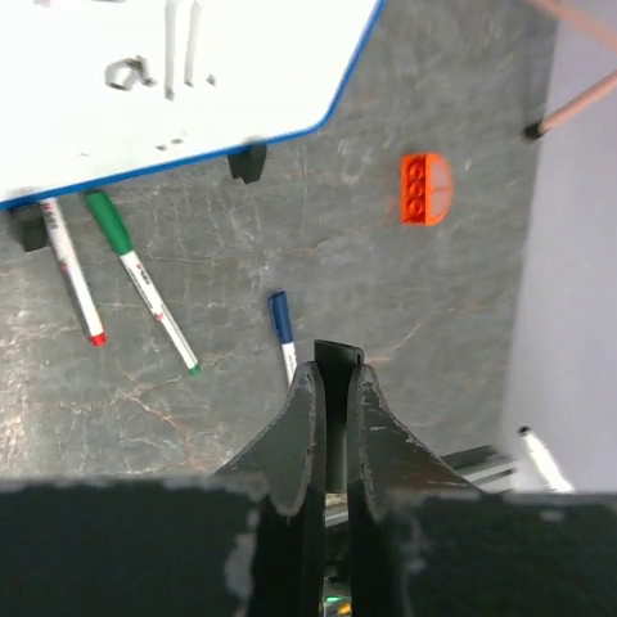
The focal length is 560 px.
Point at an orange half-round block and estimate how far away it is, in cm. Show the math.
Location: (427, 172)
Edges: (426, 153), (426, 224)
Size in the image = 224 - 153 = 71 px
Real size ~ 6.3 cm
Distance from the camera = focal length * real size / size in the image = 560 * 6.3 / 71 = 49.7 cm
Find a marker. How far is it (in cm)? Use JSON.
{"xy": [100, 208], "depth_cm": 33.9}
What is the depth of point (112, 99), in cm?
28.1
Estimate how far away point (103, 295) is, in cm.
35.6
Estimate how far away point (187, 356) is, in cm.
39.3
